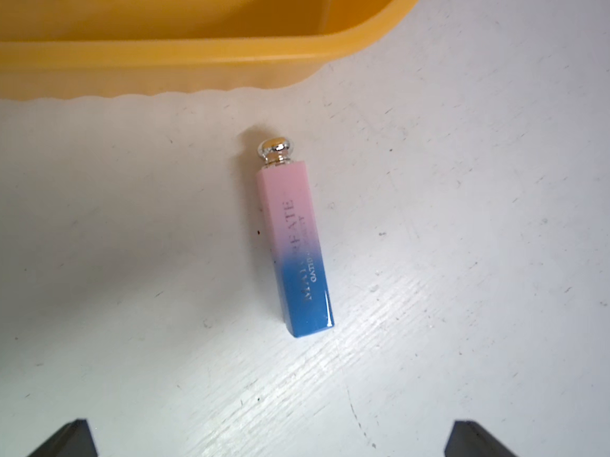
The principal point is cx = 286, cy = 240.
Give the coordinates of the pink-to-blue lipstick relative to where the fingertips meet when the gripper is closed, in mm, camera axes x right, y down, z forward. (5, -50, 54)
